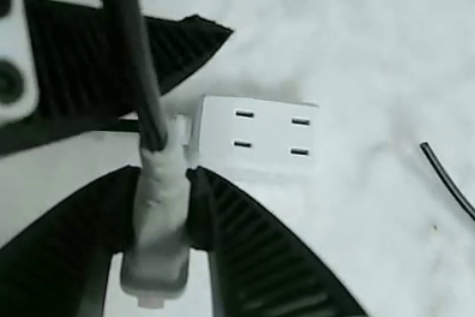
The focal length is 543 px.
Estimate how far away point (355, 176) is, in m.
0.219
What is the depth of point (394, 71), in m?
0.236
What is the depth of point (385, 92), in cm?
23.2
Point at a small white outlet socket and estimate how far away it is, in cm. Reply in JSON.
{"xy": [254, 144], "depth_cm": 21.8}
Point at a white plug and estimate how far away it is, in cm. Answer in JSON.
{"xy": [158, 224], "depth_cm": 11.8}
